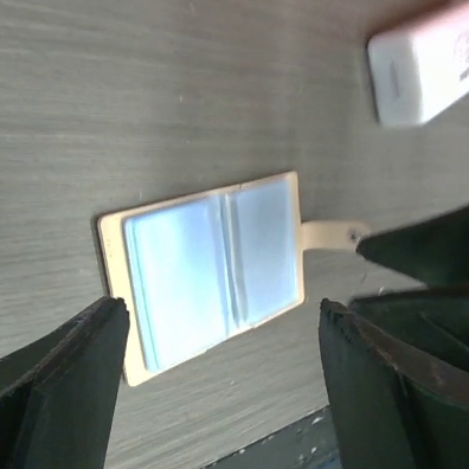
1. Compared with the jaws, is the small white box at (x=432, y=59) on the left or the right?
Right
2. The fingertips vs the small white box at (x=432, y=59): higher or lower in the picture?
Lower
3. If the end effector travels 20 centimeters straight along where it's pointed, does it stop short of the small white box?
Yes
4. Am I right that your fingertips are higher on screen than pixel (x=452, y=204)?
No
